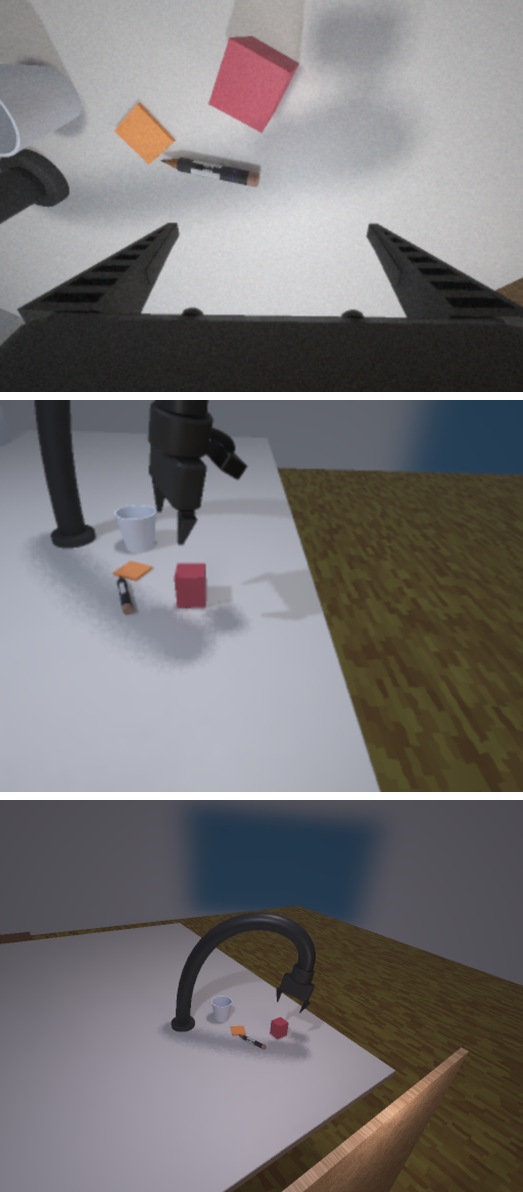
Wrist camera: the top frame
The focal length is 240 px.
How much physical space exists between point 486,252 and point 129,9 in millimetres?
449

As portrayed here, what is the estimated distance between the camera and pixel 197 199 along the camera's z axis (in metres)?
0.325

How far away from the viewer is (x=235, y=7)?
0.633 ft

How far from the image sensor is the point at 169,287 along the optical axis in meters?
0.469

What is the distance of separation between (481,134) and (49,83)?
16.40 inches

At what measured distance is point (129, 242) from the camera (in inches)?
16.28

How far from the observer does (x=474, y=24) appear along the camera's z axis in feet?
0.548

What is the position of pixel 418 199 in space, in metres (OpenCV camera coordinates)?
(0.168, 0.003, 0.254)

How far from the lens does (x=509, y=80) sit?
0.593 ft

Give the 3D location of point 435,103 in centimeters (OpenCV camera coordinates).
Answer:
(15.0, -8.0, 20.0)

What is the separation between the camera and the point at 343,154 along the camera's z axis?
244mm

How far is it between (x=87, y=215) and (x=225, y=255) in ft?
0.778

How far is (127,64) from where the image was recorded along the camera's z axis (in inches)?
9.47

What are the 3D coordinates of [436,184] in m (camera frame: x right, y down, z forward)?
(0.179, -0.012, 0.241)

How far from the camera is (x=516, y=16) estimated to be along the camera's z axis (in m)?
0.160
